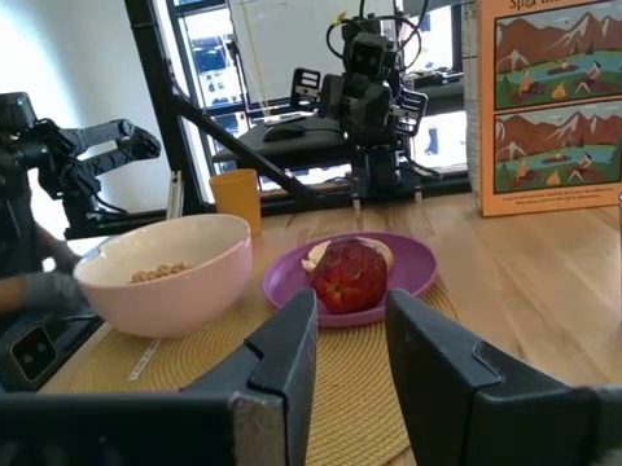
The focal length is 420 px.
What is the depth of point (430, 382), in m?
0.07
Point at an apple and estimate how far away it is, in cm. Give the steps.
Position in the image: (350, 272)
Edge pixels: (332, 313), (369, 246)
Span in pixels = √((369 − 332)² + (313 − 246)²) = 77 px
Physical span ≈ 7.4 cm
Depth = focal length × physical span / span in pixels = 420 × 7.4 / 77 = 40.4 cm
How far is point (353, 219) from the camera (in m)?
0.69
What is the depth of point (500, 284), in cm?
44.4
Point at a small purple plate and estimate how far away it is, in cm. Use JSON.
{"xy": [414, 267], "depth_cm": 46.4}
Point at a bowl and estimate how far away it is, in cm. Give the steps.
Position in the image: (160, 308)
Edge pixels: (92, 305), (250, 252)
Span in pixels = √((250 − 92)² + (305 − 252)²) = 167 px
Physical span ≈ 15.4 cm
Depth = focal length × physical span / span in pixels = 420 × 15.4 / 167 = 38.7 cm
